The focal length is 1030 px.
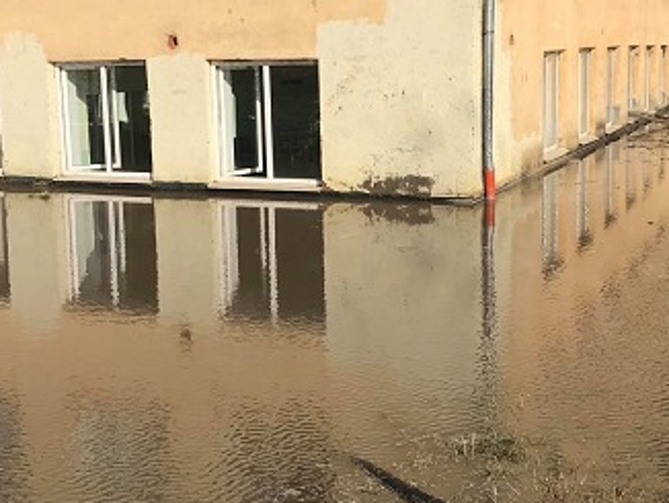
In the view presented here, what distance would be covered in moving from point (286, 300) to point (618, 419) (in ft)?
10.3

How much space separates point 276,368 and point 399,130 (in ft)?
19.6

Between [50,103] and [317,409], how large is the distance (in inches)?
368

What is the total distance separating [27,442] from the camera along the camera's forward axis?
5.00 metres

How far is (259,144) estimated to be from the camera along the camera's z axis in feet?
41.6

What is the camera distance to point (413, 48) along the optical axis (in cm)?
1126

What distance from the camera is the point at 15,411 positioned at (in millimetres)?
5418

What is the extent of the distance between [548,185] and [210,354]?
7.45 meters

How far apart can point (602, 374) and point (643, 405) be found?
0.50 meters

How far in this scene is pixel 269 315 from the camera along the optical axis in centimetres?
720

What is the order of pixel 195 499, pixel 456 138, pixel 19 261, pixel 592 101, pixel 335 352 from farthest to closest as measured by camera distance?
pixel 592 101 > pixel 456 138 > pixel 19 261 > pixel 335 352 > pixel 195 499

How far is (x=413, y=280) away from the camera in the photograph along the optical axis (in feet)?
26.4

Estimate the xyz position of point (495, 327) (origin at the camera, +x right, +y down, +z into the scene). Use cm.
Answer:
(105, 49, 670)

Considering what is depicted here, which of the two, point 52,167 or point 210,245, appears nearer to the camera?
point 210,245

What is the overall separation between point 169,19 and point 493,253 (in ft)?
18.7

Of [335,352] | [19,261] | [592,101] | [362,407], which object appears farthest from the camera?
[592,101]

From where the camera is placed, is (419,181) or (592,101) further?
(592,101)

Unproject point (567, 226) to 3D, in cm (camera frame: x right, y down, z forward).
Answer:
(231, -24, 1014)

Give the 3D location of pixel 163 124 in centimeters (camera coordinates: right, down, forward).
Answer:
(-212, -158, 1282)

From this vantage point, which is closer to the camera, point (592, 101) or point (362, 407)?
point (362, 407)

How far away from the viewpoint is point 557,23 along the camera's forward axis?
14081 mm

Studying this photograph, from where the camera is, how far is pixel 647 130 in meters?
20.1

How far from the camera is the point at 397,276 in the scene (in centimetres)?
819
